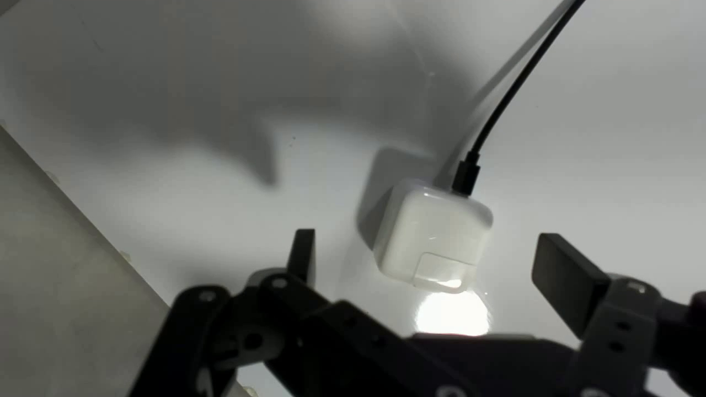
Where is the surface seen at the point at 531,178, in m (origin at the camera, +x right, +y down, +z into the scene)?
(0.091, -0.012, 0.209)

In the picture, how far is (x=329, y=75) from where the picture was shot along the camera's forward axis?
0.193m

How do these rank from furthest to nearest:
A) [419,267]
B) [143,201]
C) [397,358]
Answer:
[143,201] → [419,267] → [397,358]

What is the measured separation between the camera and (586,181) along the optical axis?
8.28 inches

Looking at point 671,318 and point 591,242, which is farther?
point 591,242

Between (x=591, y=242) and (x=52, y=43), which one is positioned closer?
(x=52, y=43)

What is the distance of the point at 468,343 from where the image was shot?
95 millimetres

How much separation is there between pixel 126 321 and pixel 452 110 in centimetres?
20.4

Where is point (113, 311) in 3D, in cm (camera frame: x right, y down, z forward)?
(-12.8, 5.9, 21.6)

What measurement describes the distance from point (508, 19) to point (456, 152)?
66mm

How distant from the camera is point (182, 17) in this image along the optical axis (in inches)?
7.28

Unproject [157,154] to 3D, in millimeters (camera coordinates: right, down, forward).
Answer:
(-96, -23, 197)

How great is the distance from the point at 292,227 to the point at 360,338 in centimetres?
12.7

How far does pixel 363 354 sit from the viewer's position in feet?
0.266

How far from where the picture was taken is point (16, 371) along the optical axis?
0.725ft

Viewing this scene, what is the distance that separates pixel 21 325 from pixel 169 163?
0.399ft

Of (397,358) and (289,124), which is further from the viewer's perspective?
(289,124)

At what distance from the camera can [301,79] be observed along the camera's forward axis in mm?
193

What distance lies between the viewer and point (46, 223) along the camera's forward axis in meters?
0.203

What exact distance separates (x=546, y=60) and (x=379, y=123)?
8.6 cm

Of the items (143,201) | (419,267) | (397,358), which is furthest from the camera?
(143,201)

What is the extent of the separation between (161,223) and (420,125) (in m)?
0.139

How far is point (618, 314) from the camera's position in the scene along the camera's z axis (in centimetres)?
9.6
